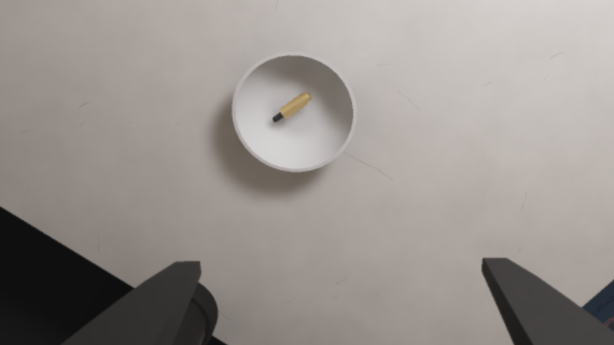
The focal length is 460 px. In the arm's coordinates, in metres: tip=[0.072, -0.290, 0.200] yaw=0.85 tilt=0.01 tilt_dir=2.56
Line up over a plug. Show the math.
Plug: at (293, 106)
Spot straight below the gripper: (340, 78)
Offset right in the picture: about -0.041 m
Offset up in the picture: about -0.026 m
Picture right, in the arm's axes = (cos(yaw), sin(yaw)) = (cos(0.85), sin(0.85)) = (0.660, 0.751)
Picture up, in the arm's axes = (-sin(yaw), cos(yaw)) = (-0.751, 0.660)
Move = offset right * picture right + offset up * picture up = -0.041 * (0.660, 0.751) + (-0.026) * (-0.751, 0.660) = (-0.008, -0.048) m
New position = tip + move = (0.072, -0.290) + (-0.008, -0.048) = (0.064, -0.338) m
Length of the move = sqrt((-0.008)^2 + (-0.048)^2) = 0.049 m
Lined up before the move (within 0.02 m)? 0.049 >= 0.02, so no
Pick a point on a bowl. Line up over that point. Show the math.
Bowl: at (306, 126)
Spot straight below the gripper: (340, 78)
Offset right in the picture: about -0.031 m
Offset up in the picture: about -0.048 m
Picture right, in the arm's axes = (cos(yaw), sin(yaw)) = (cos(0.85), sin(0.85)) = (0.660, 0.751)
Picture up, in the arm's axes = (-sin(yaw), cos(yaw)) = (-0.751, 0.660)
Move = offset right * picture right + offset up * picture up = -0.031 * (0.660, 0.751) + (-0.048) * (-0.751, 0.660) = (0.016, -0.055) m
New position = tip + move = (0.072, -0.290) + (0.016, -0.055) = (0.088, -0.345) m
Length of the move = sqrt(0.016^2 + (-0.055)^2) = 0.057 m
Lined up before the move (within 0.02 m)? 0.057 >= 0.02, so no
